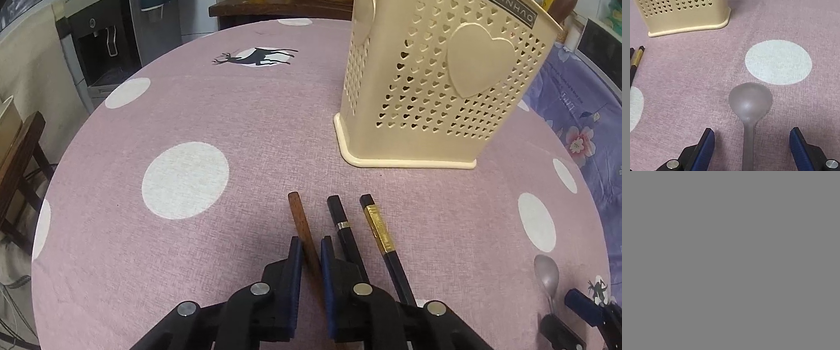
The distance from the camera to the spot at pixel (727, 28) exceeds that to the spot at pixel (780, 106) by 84 millimetres.
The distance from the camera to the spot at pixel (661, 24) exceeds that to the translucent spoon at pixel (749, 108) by 84 millimetres.
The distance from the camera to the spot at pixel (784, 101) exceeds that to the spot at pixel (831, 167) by 77 millimetres.
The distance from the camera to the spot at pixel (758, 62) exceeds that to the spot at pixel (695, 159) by 92 millimetres.
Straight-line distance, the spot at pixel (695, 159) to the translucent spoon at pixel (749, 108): 71 millimetres.
